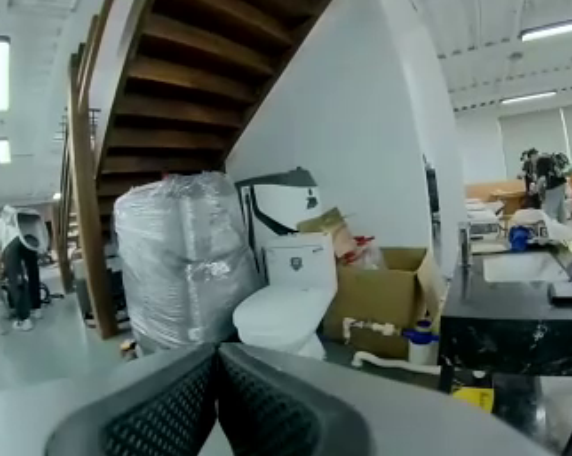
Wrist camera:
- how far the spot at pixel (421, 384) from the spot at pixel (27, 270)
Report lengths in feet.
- Approx. 11.7 ft.
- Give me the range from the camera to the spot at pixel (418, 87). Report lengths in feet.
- Approx. 6.4 ft.
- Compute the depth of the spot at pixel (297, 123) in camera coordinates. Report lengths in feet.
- Approx. 7.4 ft.
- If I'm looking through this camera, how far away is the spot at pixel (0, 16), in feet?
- Approx. 2.7 ft.
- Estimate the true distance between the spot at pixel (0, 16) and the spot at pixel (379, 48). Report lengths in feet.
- Approx. 9.2 ft.
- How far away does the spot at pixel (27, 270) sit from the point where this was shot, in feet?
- Approx. 6.8 ft.
